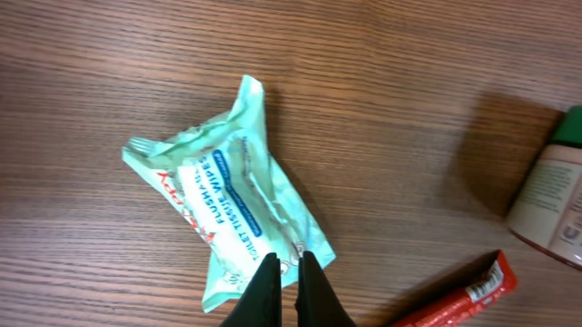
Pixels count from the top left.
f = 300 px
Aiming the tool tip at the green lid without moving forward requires 15.9cm to the right and 1.5cm up.
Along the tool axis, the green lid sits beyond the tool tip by 8.8cm.
